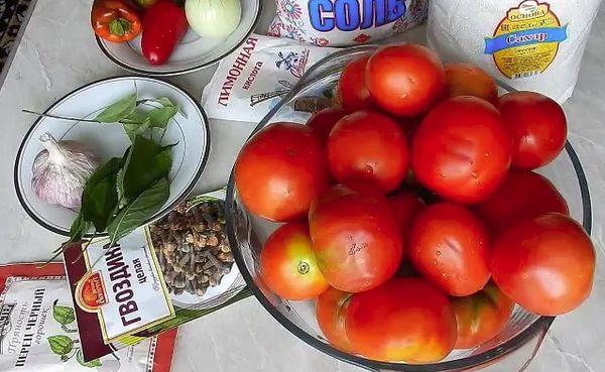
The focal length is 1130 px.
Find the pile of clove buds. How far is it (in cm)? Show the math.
Pixel: (193, 247)
Endpoints: (190, 292), (196, 204)
Apparent span = √((196 − 190)² + (292 − 204)²) = 88 px
Actual span ≈ 6.5 cm
Distance from the camera = focal length × actual span / apparent span = 1130 × 6.5 / 88 = 83.5 cm
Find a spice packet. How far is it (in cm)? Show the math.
Pixel: (152, 276)
Endpoints: (76, 319), (225, 238)
Apparent span = √((225 − 76)² + (319 − 238)²) = 170 px
Actual span ≈ 12.3 cm
Distance from the camera = focal length × actual span / apparent span = 1130 × 12.3 / 170 = 81.8 cm
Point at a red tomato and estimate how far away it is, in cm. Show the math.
Pixel: (401, 323)
Endpoints: (346, 320), (455, 326)
Apparent span = √((455 − 346)² + (326 − 320)²) = 109 px
Actual span ≈ 6.4 cm
Distance from the camera = focal length × actual span / apparent span = 1130 × 6.4 / 109 = 66.3 cm
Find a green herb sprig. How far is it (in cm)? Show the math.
Pixel: (127, 172)
Endpoints: (83, 249), (159, 98)
Apparent span = √((159 − 83)² + (249 − 98)²) = 169 px
Actual span ≈ 12.7 cm
Distance from the camera = focal length × actual span / apparent span = 1130 × 12.7 / 169 = 84.9 cm
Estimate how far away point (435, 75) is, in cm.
70.9
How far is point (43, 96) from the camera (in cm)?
95.3
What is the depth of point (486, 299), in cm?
69.1
